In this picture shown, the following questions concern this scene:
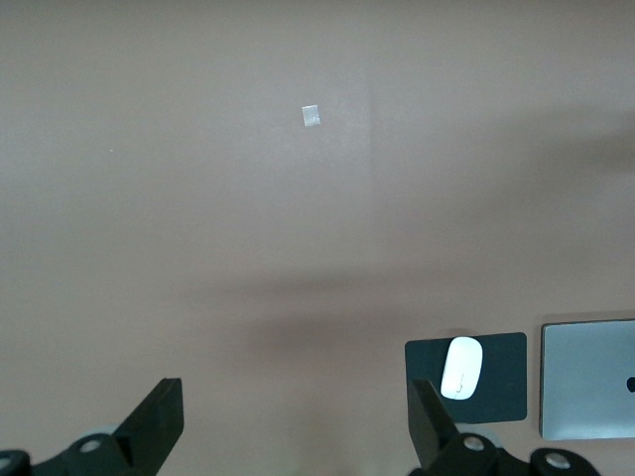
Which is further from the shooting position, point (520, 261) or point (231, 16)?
point (520, 261)

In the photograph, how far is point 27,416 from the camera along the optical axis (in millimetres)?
681

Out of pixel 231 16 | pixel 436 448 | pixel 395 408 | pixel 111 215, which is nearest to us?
pixel 436 448

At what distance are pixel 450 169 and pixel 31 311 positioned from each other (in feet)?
2.44

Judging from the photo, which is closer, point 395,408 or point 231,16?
point 231,16

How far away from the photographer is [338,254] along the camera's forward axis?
24.87 inches

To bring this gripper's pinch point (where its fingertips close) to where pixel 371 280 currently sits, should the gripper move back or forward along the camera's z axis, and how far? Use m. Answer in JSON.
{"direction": "forward", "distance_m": 0.473}

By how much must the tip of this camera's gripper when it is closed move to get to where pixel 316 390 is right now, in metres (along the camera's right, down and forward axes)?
(0.002, 0.195, 0.502)

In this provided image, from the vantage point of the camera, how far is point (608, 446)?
0.67 m

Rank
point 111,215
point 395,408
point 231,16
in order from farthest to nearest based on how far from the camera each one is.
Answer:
1. point 395,408
2. point 111,215
3. point 231,16

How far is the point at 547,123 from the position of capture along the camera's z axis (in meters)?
0.60

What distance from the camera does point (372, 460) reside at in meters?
0.69

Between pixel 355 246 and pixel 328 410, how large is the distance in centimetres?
29.4

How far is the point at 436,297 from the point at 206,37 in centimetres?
55.0

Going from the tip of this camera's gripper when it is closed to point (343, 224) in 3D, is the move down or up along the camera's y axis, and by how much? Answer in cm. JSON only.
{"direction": "up", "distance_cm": 9.1}

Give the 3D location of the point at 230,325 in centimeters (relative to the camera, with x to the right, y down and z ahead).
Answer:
(-15.3, 14.2, 65.2)

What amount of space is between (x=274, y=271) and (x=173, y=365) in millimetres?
246

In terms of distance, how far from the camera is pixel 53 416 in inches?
26.83

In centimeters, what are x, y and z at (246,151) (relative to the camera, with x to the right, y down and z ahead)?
(-11.7, -14.5, 60.9)

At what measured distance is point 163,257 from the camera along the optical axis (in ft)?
2.09

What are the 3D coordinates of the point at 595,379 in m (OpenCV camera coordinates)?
(0.471, 0.234, 0.652)

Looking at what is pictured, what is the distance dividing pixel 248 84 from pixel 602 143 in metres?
0.56

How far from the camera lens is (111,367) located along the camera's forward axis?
666mm

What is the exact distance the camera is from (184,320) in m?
0.65

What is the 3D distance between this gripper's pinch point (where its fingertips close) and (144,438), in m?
0.06

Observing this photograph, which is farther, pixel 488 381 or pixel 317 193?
pixel 488 381

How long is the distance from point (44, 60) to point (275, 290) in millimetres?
508
